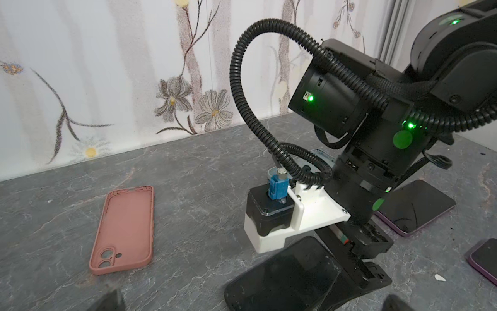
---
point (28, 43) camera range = 439 millimetres
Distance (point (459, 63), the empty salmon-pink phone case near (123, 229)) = 419 millimetres
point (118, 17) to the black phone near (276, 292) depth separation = 174 millimetres
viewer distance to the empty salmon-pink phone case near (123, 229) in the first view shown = 385 millimetres
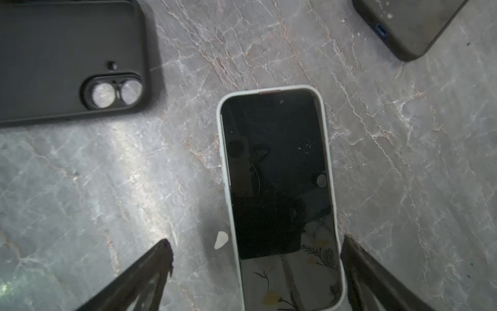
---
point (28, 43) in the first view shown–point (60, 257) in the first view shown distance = 335 millimetres
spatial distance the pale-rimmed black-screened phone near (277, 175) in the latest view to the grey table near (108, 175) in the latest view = 114 millimetres
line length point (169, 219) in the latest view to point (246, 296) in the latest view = 76 millimetres
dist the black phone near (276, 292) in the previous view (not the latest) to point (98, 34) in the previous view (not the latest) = 505 millimetres
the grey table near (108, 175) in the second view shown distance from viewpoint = 116 millimetres
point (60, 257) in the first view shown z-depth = 350 millimetres
